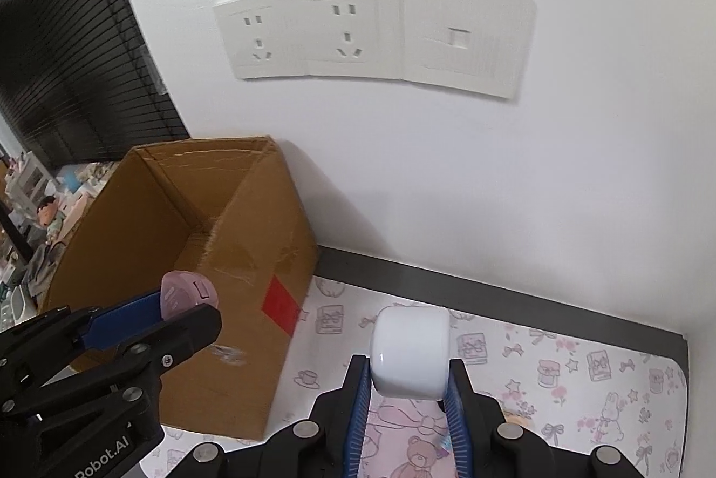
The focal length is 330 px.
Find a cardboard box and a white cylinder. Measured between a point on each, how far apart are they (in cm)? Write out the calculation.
Cardboard box: at (163, 217), depth ≈ 42.5 cm
White cylinder: at (409, 356), depth ≈ 11.1 cm
Offset across the image ≈ 40.9 cm
Depth offset = 42.5 - 11.1 = 31.4 cm
Distance = √(offset across the image² + depth offset²) = √(40.9² + 31.4²) = 51.6 cm
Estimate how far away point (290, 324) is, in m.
0.41
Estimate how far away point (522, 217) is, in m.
0.32
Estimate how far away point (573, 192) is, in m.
0.27
